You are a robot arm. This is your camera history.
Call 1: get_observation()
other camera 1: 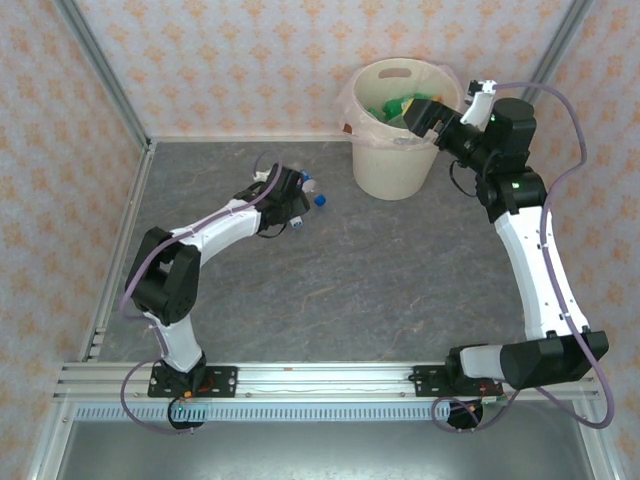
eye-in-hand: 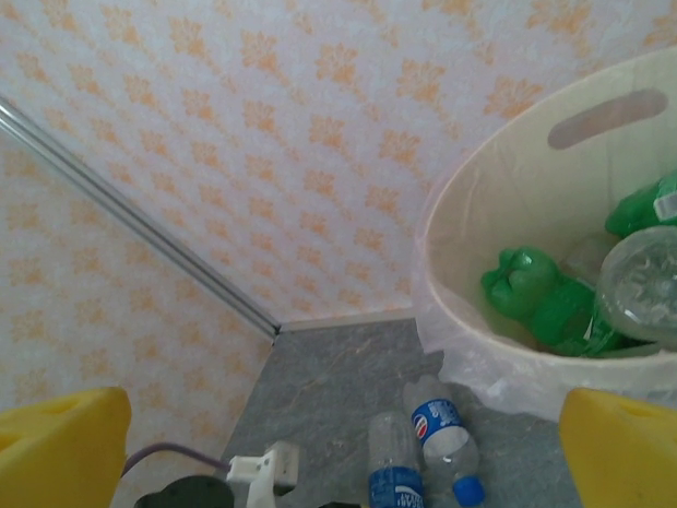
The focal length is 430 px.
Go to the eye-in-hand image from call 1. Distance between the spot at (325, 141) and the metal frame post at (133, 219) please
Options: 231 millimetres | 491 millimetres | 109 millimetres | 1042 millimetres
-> 491 millimetres
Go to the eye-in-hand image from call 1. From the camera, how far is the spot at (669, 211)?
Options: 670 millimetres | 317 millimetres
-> 317 millimetres
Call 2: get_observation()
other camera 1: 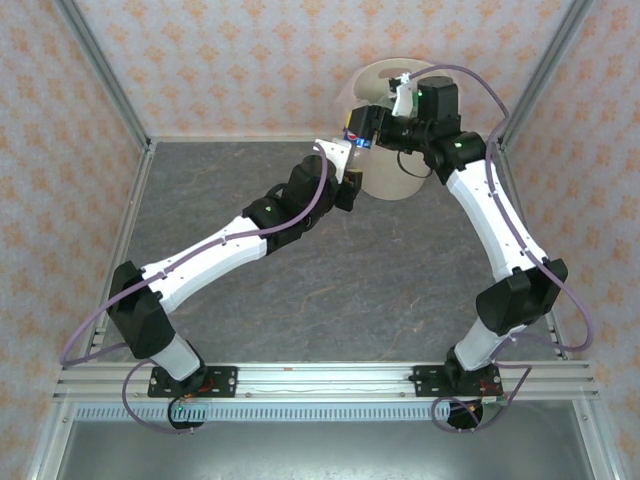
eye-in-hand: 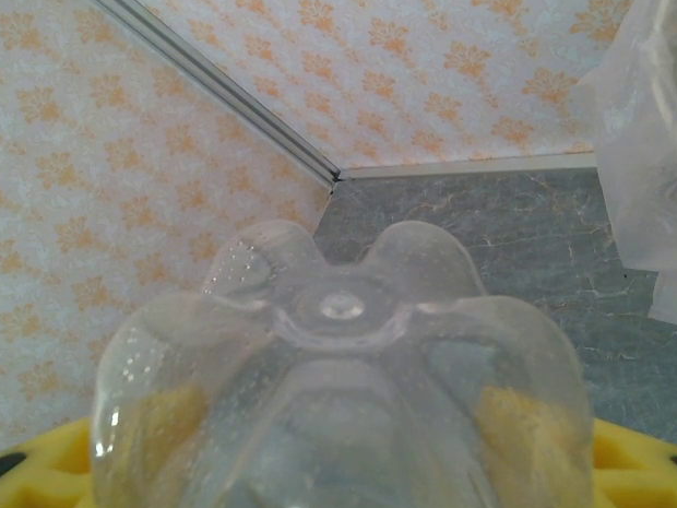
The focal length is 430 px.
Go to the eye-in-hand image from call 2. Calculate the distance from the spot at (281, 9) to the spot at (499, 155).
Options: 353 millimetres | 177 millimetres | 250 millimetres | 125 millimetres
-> 353 millimetres
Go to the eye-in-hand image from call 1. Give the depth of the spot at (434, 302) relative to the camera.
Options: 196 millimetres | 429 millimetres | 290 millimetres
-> 290 millimetres
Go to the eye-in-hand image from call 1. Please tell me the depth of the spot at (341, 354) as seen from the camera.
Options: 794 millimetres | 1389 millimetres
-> 794 millimetres
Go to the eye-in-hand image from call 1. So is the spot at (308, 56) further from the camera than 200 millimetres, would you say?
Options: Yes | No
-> Yes
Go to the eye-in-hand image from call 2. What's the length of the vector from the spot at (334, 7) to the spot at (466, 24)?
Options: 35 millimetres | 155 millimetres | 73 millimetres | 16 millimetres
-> 155 millimetres
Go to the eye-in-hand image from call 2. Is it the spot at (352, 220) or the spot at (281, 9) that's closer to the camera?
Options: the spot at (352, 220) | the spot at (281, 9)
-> the spot at (281, 9)
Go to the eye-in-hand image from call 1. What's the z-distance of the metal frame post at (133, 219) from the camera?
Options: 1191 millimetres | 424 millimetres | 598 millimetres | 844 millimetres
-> 844 millimetres
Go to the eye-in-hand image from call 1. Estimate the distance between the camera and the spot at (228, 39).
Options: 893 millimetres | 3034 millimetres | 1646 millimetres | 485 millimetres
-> 485 millimetres
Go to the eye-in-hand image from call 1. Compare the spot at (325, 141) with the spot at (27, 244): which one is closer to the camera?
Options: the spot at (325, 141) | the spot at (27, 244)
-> the spot at (325, 141)
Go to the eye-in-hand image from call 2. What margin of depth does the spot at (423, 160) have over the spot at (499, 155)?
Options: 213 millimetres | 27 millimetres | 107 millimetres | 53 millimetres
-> 107 millimetres
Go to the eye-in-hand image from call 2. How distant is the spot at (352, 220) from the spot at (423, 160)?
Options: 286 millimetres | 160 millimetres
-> 160 millimetres
